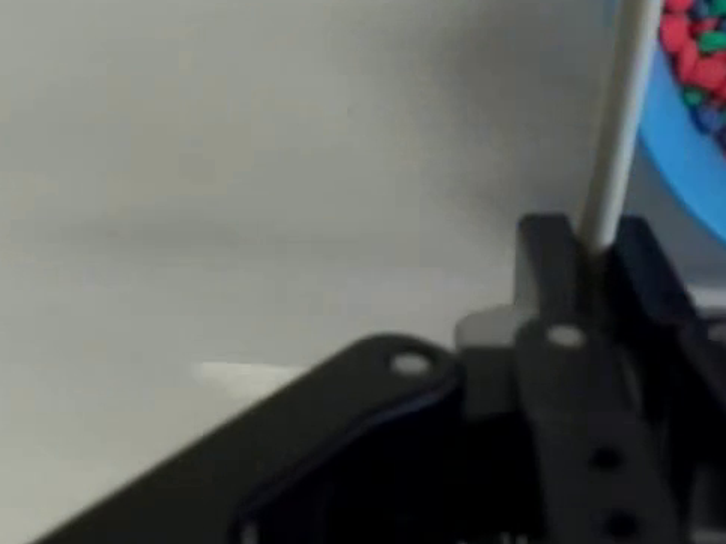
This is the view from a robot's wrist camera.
Input: Measure pixel x=663, y=120 to pixel x=483, y=290, straight line. Answer in millimeters.
Output: 114
Input: Measure pixel x=269, y=48 to pixel x=376, y=193, straight line. Answer in millimeters.
Output: 55
Input: Measure pixel x=367, y=430 to pixel x=163, y=32, straight line. Answer in millimeters.
Output: 212
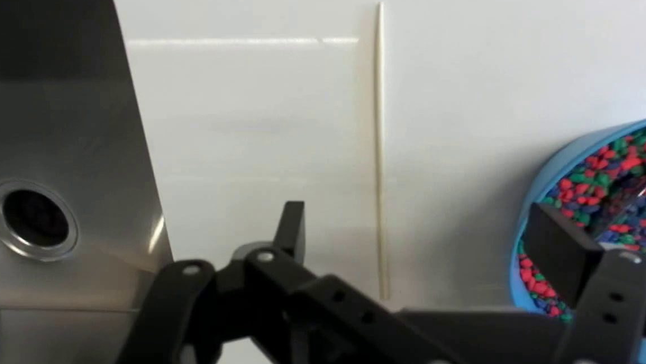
Input: Measure the blue bowl seen at x=569, y=156 to pixel x=467, y=153, straight line. Answer in millimeters.
Output: 65
Input: Measure pixel x=363, y=281 to pixel x=306, y=70, straight line. Answer in millimeters.
Output: 167
Input: Measure pixel x=304, y=288 to pixel x=204, y=271, straight line. Answer in millimeters.
Output: 31
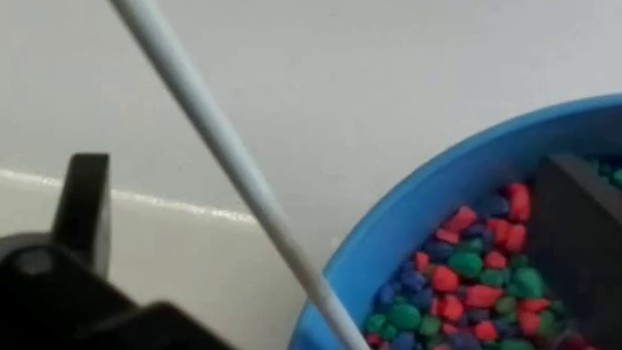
Input: Measure pixel x=272, y=330 to the pale chopstick seen at x=157, y=31, straight line. Answer in millimeters.
Output: 105
Input: Measure pixel x=304, y=219 to pixel x=87, y=226, straight line. Answer in millimeters.
Output: 149
Input: Measure pixel x=420, y=121 to pixel x=278, y=196, straight line. Answer in millimeters.
Output: 50
